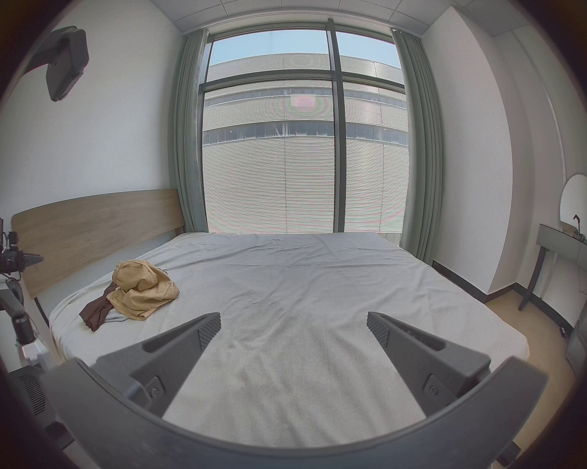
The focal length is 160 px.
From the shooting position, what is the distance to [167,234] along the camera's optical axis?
1.236 m

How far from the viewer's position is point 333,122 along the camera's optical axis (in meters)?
1.355

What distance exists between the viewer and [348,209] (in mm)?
1471

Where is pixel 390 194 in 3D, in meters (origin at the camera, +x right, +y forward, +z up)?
(0.979, 1.417, 0.399)

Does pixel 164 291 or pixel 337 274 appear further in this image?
pixel 337 274

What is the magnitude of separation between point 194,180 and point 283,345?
62.33 inches

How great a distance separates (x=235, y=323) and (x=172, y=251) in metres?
0.922

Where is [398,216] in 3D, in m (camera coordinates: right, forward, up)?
(1.091, 1.459, 0.184)

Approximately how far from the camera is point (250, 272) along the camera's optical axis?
0.760m

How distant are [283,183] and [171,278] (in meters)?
1.236

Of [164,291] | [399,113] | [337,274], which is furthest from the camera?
[399,113]

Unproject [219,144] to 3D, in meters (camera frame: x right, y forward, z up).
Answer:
(-0.759, 1.420, 0.934)

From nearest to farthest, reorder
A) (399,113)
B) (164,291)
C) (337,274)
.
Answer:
(164,291) → (337,274) → (399,113)

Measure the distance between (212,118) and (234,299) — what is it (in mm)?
1810

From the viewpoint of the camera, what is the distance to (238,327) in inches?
16.87

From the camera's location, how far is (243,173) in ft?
4.888

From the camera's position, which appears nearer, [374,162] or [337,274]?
[337,274]

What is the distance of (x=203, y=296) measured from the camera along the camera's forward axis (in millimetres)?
560

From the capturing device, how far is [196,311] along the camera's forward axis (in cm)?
47.8

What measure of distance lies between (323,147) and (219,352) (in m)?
1.676

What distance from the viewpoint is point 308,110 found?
4.379 feet

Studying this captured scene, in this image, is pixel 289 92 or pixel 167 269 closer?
pixel 167 269

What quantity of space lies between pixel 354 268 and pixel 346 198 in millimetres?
877
